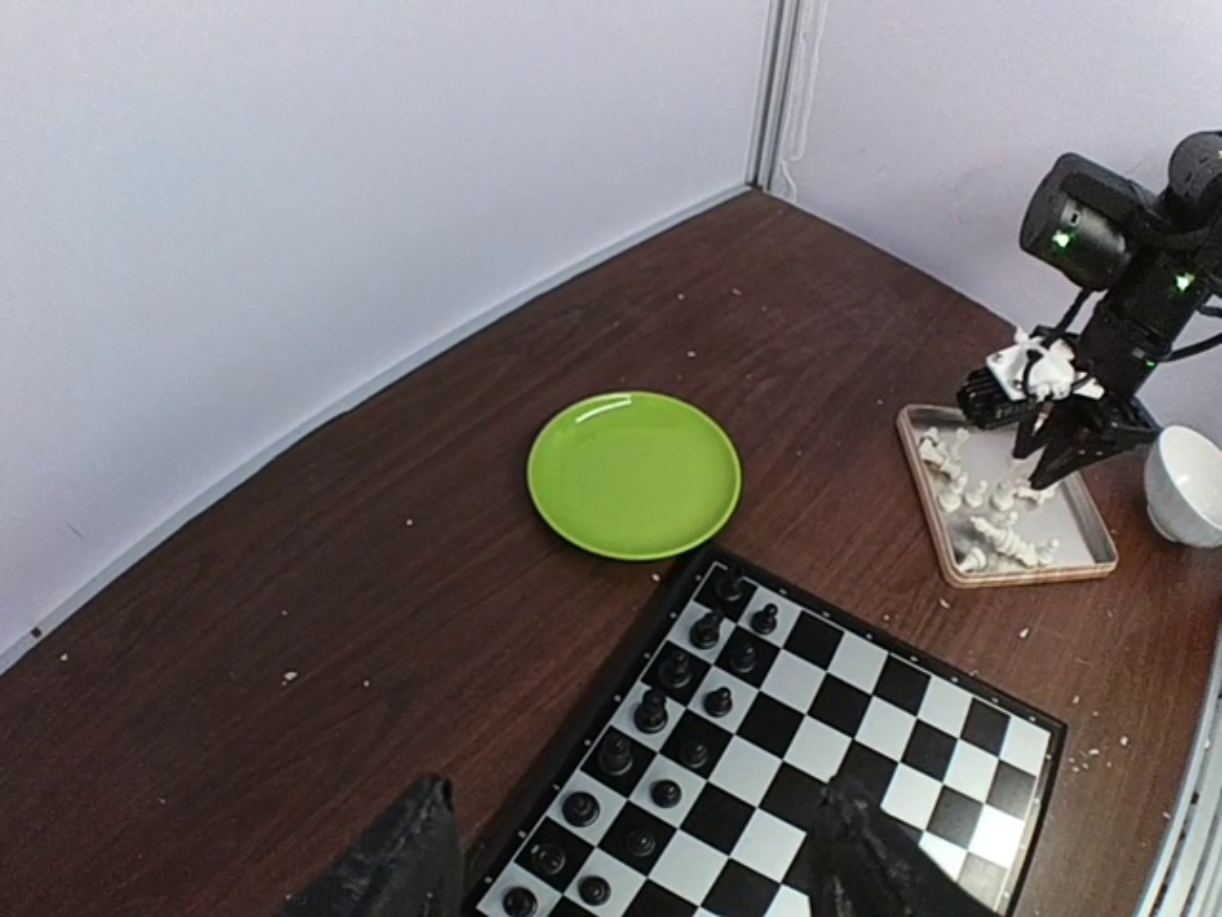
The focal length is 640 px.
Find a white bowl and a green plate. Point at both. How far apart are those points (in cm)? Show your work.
White bowl: at (1180, 463), depth ~ 44.7 cm
Green plate: at (634, 476), depth ~ 46.5 cm
Difference across the image ~ 51.1 cm
Depth difference = 46.5 - 44.7 = 1.8 cm
Distance = sqrt(difference across the image**2 + depth difference**2) = sqrt(51.1**2 + 1.8**2) = 51.1 cm
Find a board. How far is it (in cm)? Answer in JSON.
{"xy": [833, 698], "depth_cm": 35.4}
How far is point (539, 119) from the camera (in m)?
0.512
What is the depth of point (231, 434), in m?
0.459
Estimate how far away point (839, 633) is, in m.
0.381
